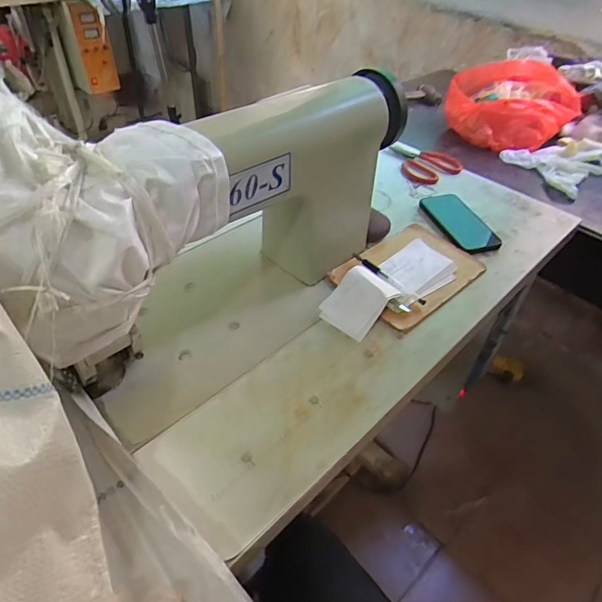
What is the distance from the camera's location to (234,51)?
2.08 meters

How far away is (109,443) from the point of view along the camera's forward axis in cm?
44.3

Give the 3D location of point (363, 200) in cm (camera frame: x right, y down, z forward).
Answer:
(9.0, -14.5, 65.1)

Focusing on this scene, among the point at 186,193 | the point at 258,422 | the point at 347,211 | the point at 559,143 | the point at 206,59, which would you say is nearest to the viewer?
the point at 186,193

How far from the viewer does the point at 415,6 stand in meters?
1.42

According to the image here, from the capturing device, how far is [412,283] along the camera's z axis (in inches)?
25.12

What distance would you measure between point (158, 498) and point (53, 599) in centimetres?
10.4

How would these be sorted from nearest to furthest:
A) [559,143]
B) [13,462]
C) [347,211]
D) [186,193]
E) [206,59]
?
[13,462], [186,193], [347,211], [559,143], [206,59]

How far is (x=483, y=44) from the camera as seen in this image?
132.1 centimetres

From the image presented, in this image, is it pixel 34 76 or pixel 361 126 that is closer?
pixel 361 126

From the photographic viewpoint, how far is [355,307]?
22.56 inches

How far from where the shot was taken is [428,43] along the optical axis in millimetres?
1435

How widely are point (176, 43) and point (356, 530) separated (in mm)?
2315

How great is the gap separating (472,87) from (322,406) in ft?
2.95

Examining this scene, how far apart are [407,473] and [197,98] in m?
2.05

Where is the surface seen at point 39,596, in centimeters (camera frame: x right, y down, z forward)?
(-17.9, 20.2, 30.7)

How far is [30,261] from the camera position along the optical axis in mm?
342

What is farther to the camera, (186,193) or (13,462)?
(186,193)

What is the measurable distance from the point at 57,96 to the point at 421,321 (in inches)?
96.85

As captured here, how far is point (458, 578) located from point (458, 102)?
110.3cm

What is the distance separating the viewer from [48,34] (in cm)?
205.7

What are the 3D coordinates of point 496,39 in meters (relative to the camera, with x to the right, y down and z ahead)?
(0.559, -0.747, 1.290)

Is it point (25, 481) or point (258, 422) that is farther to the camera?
point (258, 422)
